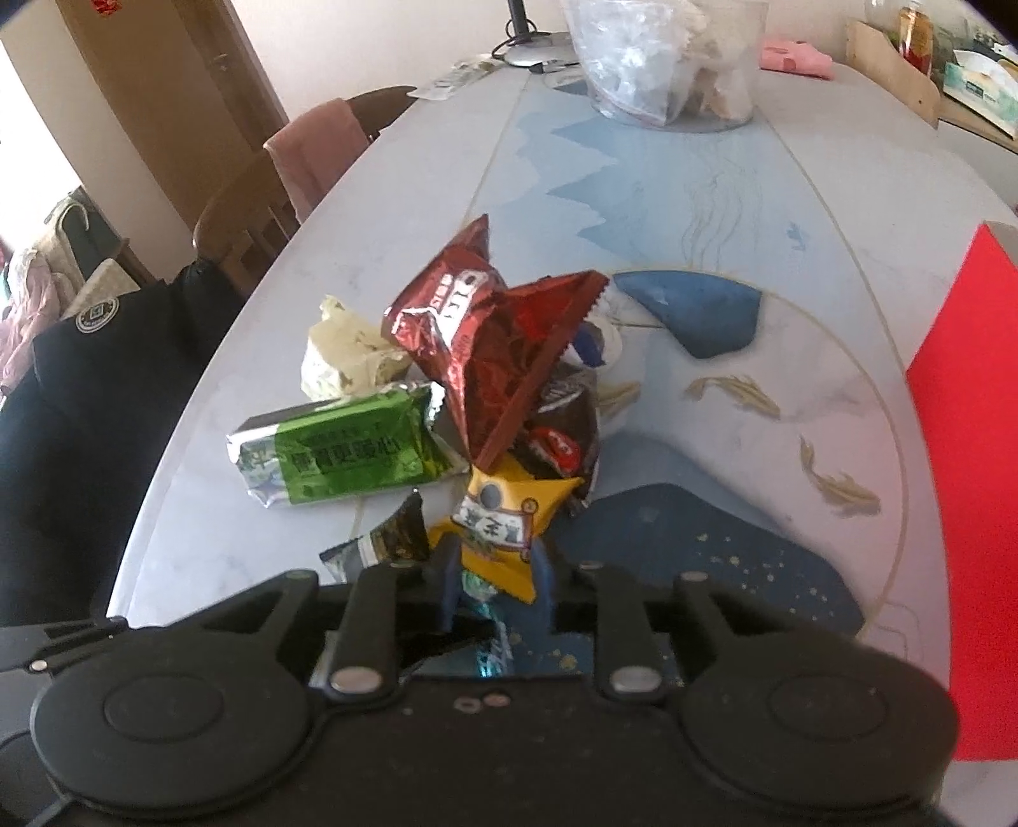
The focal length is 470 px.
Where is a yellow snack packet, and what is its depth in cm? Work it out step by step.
Pixel: (507, 506)
Edge pixels: (478, 574), (522, 467)
Size in pixels = √((522 - 478)² + (574 - 467)²) = 116 px
Real size ≈ 4.6 cm
Depth = focal length · real size / size in pixels = 470 · 4.6 / 116 = 18.6 cm
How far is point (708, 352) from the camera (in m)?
0.230
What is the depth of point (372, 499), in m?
0.228
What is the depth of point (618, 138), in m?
0.375
